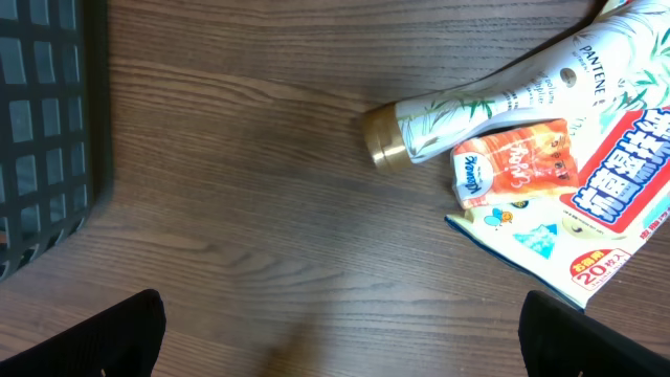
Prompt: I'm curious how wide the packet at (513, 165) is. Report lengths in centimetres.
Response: 4.7 cm

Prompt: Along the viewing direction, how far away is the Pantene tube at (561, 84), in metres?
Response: 0.202 m

